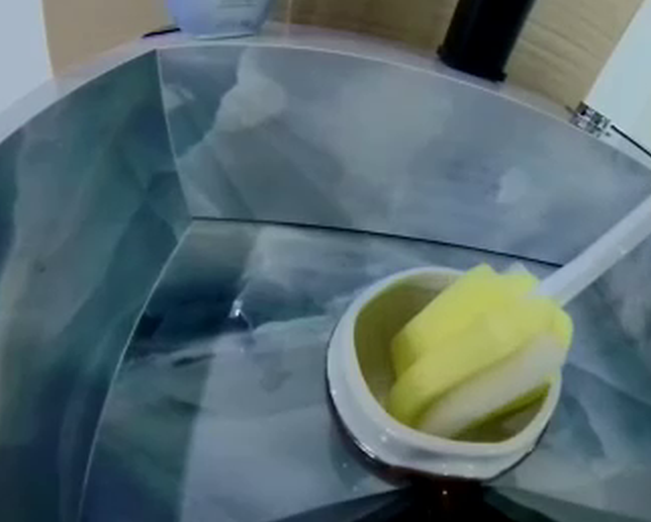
Query: What depth would a depth sensor at the camera report for pixel (643,371), in mm? Just the number.
Result: 155
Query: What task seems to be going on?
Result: A cup is being cleaned with a yellow and white sponge on a white handle.
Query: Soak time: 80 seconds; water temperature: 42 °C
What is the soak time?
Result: The soak time is 80 seconds.
Query: Find the depth of pixel (199,508). Give it in mm. Just the number.
Result: 118
Query: does the cup @ (375,419) sit closer to the lens than pixel (573,148) does
Yes or no?
Result: yes
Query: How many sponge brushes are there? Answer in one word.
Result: One
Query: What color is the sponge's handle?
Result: White
Query: What is the distance between the camera and pixel (445,494), in mm? Just the number.
Result: 75
